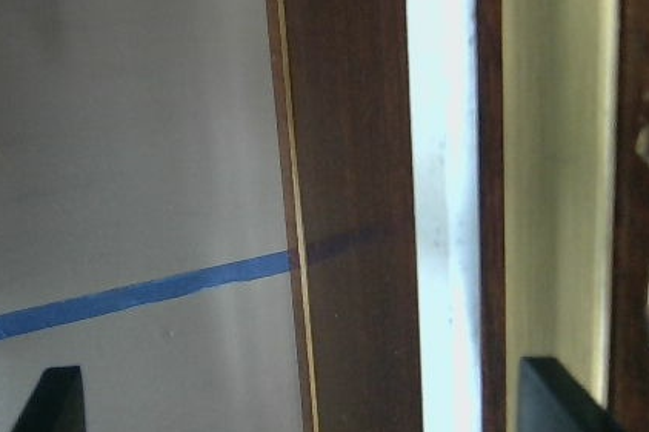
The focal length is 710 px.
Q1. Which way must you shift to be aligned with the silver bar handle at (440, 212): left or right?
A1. right

